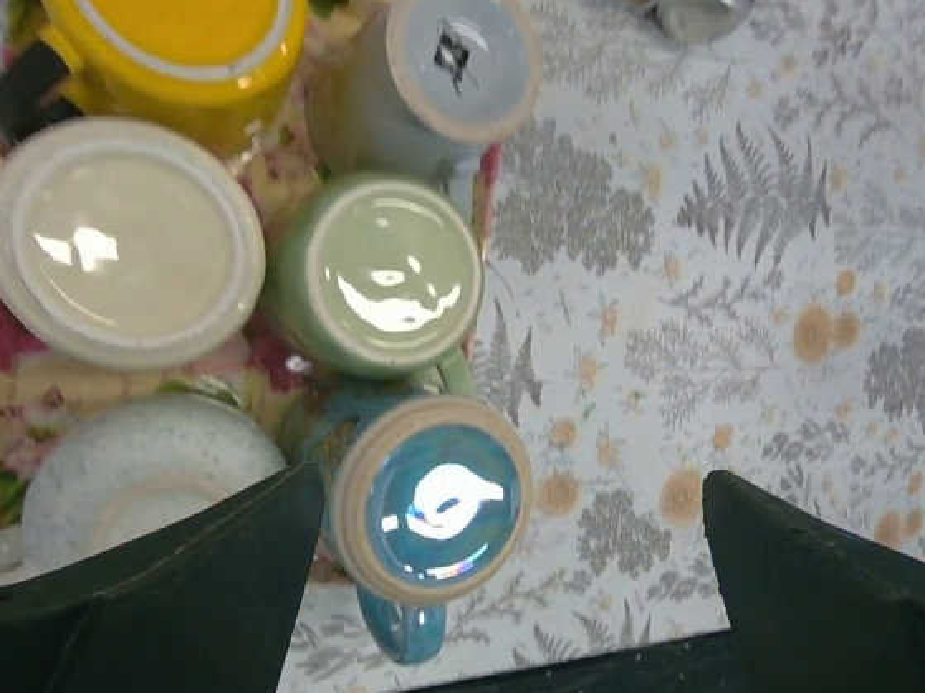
Query: If you stood beside the camera facing the same way as the lens, which side is the black handle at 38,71 on, right or left?
Result: left
Query: Project the centers of the black handle and the yellow mug at 201,68 onto the image's horizontal axis. Which end of the resulting interval, right or left, comes from the black handle?
Result: left
Query: Would a gripper nudging the yellow mug at 201,68 straight to the image's vertical midline push it right or left?
Result: right
Query: Should a person facing the camera turn right to look at the floral tray at 50,391?
Result: yes
